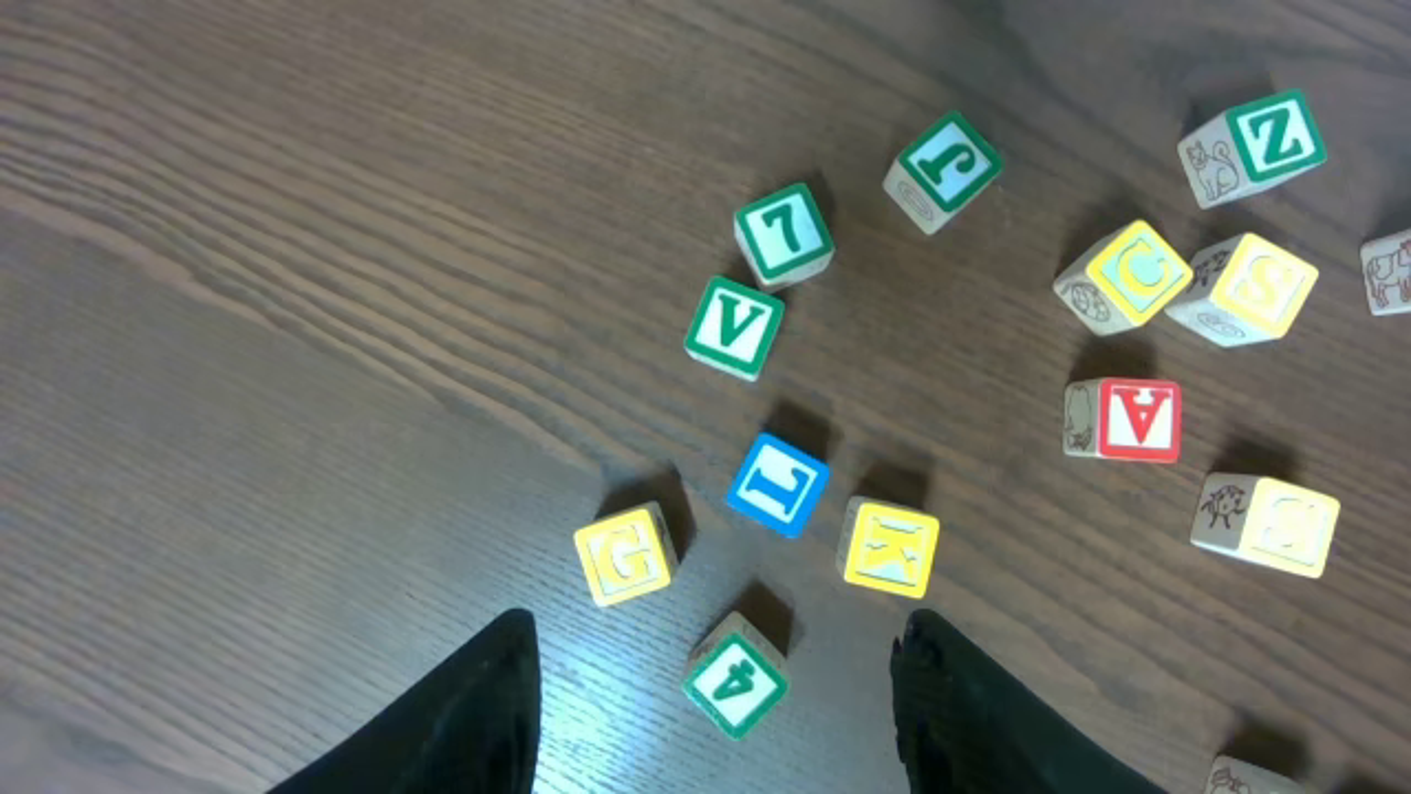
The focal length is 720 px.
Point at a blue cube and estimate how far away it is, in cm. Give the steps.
Position in the image: (781, 481)
Edge pixels: (741, 465), (815, 505)
Size in pixels = sqrt((815 - 741)^2 + (505 - 465)^2) = 84 px
True size ≈ 3.1 cm
Depth = focal length * true size / size in pixels = 720 * 3.1 / 84 = 26.6 cm
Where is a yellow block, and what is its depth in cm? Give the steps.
Position in the image: (625, 543)
Edge pixels: (585, 569), (669, 541)
Size in pixels = sqrt((669 - 585)^2 + (569 - 541)^2) = 89 px
True size ≈ 3.3 cm
Depth = focal length * true size / size in pixels = 720 * 3.3 / 89 = 26.7 cm
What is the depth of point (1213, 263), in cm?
27.1
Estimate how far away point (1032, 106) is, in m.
0.297
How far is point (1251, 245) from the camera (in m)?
0.260
